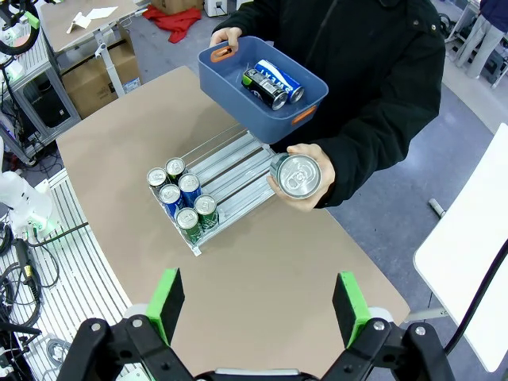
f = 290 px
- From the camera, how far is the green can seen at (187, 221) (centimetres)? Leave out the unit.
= 63.4
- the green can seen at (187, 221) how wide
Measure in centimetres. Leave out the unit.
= 4.6
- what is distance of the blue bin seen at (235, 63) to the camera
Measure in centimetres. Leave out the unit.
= 69.6
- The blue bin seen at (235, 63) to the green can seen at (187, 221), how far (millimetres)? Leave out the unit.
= 426
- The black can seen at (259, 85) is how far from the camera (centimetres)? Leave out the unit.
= 62.8
